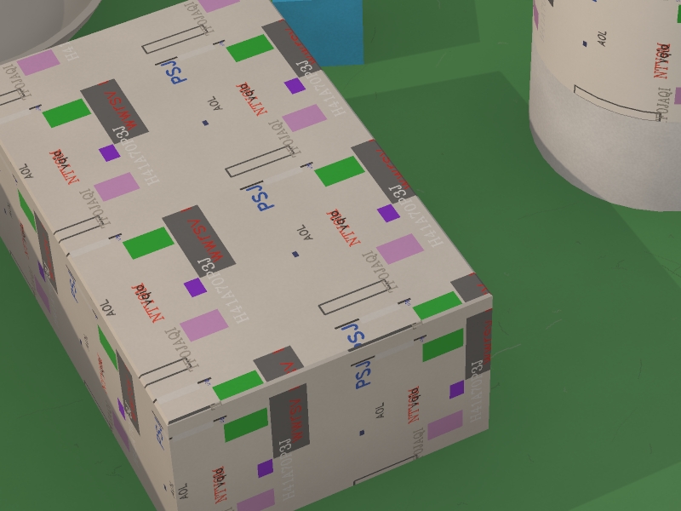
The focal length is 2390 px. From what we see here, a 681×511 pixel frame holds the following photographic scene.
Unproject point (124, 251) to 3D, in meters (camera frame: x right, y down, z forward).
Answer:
(-0.062, -0.001, 0.685)

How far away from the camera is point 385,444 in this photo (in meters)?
0.695

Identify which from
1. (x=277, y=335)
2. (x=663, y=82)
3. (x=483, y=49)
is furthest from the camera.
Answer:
(x=483, y=49)

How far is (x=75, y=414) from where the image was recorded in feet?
2.372

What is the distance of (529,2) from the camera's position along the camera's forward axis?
847 mm

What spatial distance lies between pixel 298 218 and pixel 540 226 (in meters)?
0.111

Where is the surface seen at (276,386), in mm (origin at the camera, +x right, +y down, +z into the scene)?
(-18, 36, 652)

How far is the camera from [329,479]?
0.693m

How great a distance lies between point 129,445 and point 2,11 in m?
0.212

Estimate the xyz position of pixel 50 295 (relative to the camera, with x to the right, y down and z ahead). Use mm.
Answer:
(-89, 12, 730)

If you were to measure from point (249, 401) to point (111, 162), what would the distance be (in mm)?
100

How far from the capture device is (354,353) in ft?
2.160

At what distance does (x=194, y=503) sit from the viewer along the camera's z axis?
670 mm

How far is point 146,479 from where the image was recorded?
69.4cm

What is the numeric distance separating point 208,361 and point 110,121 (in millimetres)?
102

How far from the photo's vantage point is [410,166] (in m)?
0.792

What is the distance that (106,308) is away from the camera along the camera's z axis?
26.38 inches

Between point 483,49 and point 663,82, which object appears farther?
point 483,49

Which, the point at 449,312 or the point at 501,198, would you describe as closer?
the point at 449,312

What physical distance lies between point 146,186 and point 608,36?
0.149 meters

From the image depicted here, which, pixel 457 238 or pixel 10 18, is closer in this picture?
pixel 457 238

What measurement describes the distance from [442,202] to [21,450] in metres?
0.164

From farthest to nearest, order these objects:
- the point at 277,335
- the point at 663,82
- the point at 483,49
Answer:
the point at 483,49
the point at 663,82
the point at 277,335
